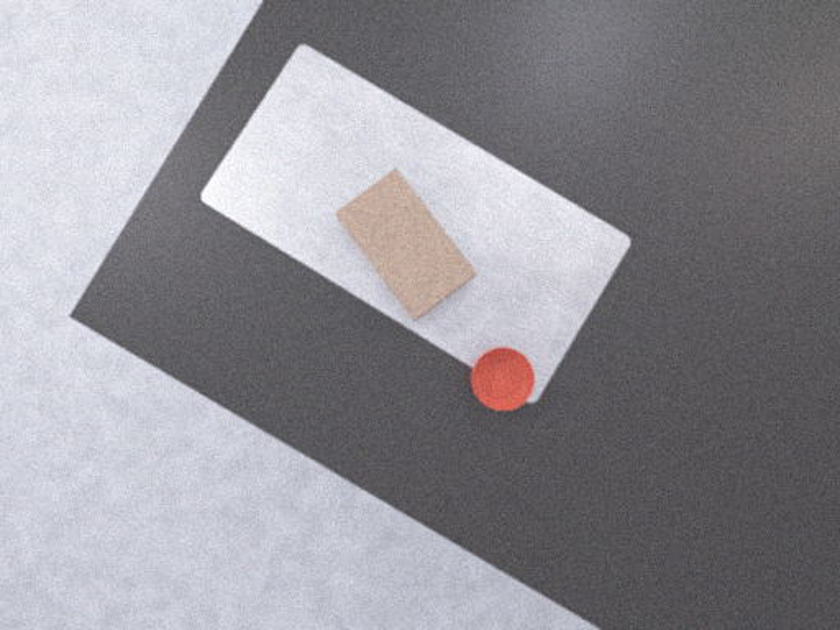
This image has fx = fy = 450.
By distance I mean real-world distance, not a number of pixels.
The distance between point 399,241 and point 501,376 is 22.5 cm.
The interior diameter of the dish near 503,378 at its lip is 8.0 cm.
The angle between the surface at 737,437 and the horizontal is 0°.
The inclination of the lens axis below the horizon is 86°.
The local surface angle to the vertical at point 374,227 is 90°.
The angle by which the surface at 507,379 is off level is 0°.
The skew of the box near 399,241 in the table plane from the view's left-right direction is 53°.
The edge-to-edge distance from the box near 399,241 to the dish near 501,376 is 8.9 cm.
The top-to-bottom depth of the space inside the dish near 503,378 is 1.8 cm.
